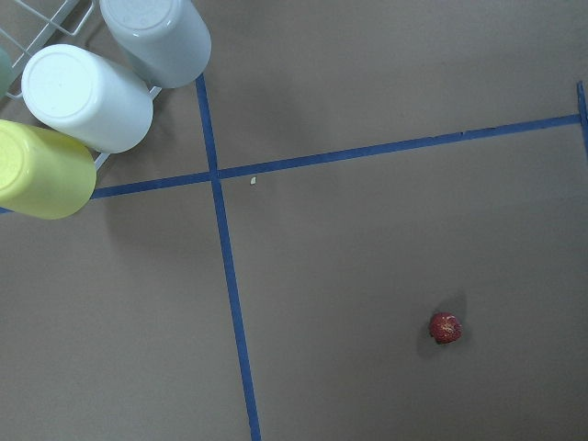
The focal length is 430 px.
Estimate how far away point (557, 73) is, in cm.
45.5
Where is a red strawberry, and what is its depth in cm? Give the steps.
Pixel: (444, 325)
Opposite edges: (429, 328), (460, 328)
Size in pixels = 460 - 429 = 31 px
Physical size ~ 2.9 cm
Depth = focal length * physical size / size in pixels = 430 * 2.9 / 31 = 40.2 cm
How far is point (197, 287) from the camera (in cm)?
44.1
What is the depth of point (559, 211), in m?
0.45
